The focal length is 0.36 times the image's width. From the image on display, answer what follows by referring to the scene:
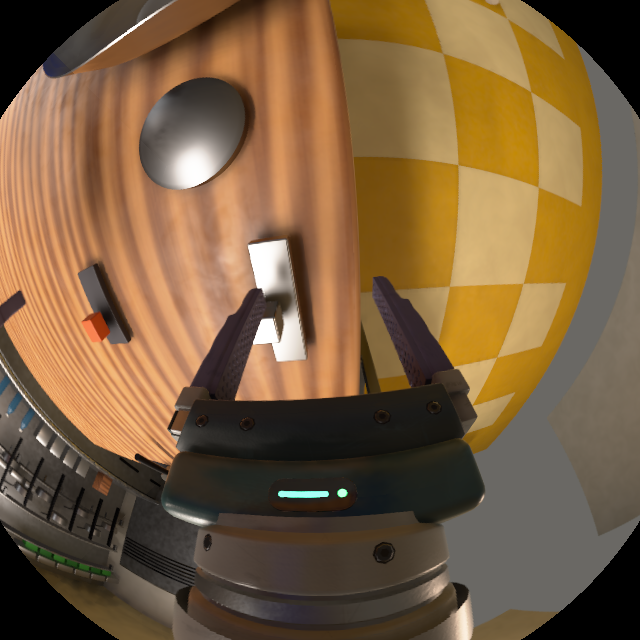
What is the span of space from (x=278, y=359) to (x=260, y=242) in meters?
0.125

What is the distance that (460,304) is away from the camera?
1.261 meters

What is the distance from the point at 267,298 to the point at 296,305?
0.089 feet

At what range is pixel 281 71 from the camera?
10.6 cm

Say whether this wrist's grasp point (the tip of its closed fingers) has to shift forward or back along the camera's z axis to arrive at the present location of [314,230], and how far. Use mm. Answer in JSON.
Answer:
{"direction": "forward", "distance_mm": 23}

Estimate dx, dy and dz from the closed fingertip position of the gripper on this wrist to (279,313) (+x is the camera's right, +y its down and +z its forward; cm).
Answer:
(-3.3, 1.5, 2.2)

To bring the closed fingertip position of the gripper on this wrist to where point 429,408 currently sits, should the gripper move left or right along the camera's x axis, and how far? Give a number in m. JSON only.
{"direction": "right", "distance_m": 0.032}

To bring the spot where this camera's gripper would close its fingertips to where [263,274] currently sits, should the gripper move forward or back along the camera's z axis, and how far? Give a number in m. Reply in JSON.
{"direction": "forward", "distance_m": 0.021}

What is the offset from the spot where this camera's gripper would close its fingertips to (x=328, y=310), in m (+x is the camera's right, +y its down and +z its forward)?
(0.010, 0.011, 0.067)

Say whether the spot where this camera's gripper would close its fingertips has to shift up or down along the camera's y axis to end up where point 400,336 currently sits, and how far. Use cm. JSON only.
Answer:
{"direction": "down", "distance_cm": 2.9}

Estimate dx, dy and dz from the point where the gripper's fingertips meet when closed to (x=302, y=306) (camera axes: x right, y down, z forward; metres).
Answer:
(-0.016, 0.007, 0.064)

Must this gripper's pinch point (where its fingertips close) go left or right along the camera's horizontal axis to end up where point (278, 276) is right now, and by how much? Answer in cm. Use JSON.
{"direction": "left", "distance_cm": 3.4}

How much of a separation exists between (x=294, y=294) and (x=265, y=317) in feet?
0.127

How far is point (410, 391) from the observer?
0.061 m

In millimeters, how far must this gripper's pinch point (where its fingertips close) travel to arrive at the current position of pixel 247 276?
85

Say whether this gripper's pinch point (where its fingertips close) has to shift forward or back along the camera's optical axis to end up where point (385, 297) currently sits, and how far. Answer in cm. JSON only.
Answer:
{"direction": "back", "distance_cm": 3.5}

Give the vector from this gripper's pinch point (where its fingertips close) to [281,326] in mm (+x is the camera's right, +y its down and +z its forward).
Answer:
(-31, 26, 26)

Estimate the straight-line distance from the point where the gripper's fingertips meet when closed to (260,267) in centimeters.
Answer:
5.7

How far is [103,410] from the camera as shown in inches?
15.32

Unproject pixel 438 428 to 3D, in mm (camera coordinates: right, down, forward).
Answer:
(31, 28, 49)
